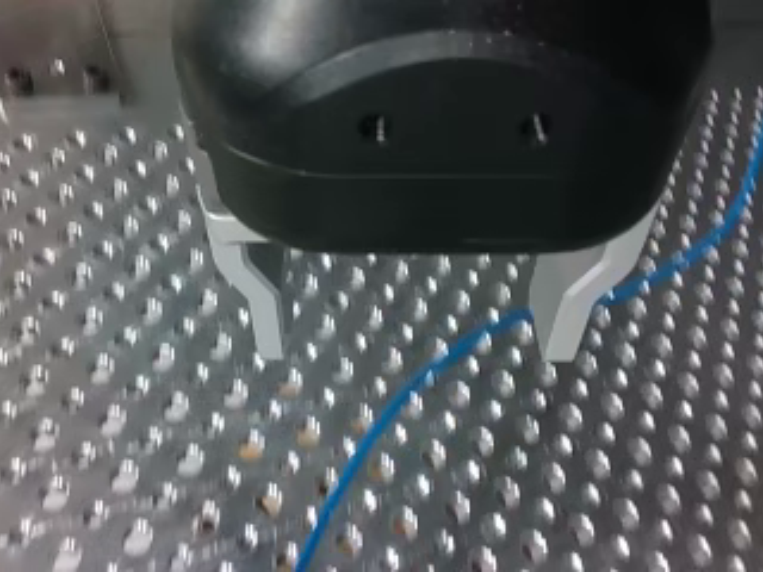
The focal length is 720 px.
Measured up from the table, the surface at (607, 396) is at 0.000 m.
